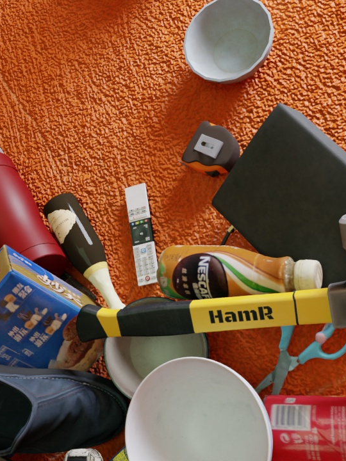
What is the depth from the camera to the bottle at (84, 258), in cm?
71.7
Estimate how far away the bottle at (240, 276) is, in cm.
60.6
